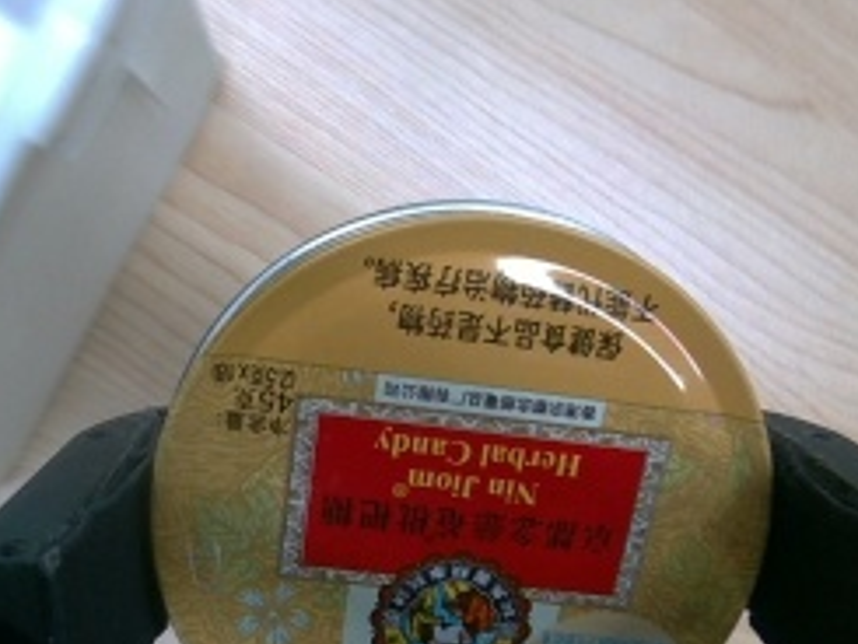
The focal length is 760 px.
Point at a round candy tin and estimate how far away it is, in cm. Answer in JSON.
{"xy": [464, 491], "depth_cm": 8.2}
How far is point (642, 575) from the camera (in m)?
0.09
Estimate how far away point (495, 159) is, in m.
0.22
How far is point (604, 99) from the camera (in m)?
0.22
